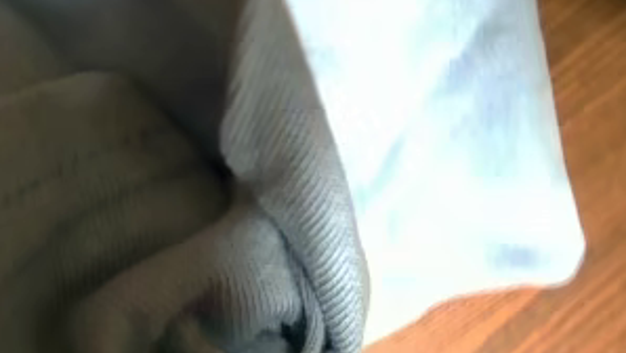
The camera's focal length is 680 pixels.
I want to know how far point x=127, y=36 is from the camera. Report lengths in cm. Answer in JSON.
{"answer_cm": 16.4}
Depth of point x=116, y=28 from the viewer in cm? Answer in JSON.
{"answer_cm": 16.3}
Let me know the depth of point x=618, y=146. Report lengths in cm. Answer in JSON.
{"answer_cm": 24.5}
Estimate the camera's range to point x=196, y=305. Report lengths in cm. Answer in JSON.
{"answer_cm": 9.0}
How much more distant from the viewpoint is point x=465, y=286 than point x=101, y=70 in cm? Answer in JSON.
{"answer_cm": 6.3}
